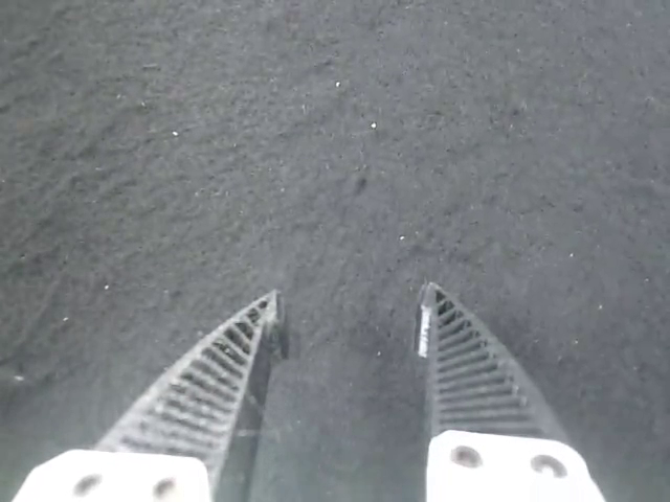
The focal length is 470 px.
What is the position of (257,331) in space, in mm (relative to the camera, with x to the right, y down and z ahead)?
(-17, 21, 113)

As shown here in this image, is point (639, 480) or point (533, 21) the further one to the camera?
point (533, 21)

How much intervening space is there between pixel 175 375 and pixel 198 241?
3.14 inches

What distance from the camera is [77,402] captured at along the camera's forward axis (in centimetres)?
15.4

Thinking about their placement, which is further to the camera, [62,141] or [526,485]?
[62,141]

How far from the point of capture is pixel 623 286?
0.162 m

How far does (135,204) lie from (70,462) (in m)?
0.113

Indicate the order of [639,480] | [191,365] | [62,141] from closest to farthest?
[191,365] < [639,480] < [62,141]

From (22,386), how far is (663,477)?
20.5 centimetres

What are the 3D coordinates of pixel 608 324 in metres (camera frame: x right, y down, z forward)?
(0.092, 0.027, 0.158)

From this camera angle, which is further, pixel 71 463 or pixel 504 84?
pixel 504 84

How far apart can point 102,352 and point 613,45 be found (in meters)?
0.223

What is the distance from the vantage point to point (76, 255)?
0.550 feet

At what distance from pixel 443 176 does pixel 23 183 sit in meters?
0.154

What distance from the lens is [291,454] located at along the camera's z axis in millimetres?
148

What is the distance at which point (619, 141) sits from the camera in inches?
6.96

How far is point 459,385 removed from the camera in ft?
0.315

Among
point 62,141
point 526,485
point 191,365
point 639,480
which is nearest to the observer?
point 526,485

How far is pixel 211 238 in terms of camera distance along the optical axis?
0.553 feet

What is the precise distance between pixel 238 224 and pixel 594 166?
131 mm

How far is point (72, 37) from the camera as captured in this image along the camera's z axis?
0.192 m

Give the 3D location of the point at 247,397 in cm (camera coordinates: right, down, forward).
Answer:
(-1.7, 3.1, 9.6)

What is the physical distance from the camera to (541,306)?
16.0 cm
